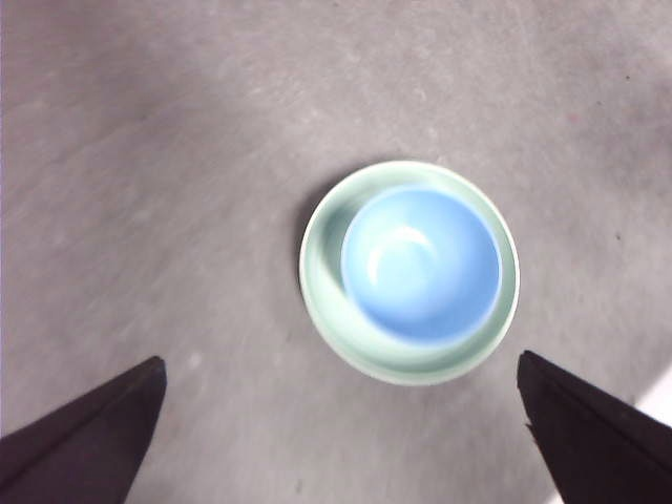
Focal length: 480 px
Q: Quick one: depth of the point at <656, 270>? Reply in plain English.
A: Approximately 0.482 m.
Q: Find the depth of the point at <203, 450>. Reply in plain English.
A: 0.390 m from the camera.
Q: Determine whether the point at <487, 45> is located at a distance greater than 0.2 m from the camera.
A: Yes
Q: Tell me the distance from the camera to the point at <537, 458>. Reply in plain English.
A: 0.428 m.
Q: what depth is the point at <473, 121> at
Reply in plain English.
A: I'd say 0.488 m.
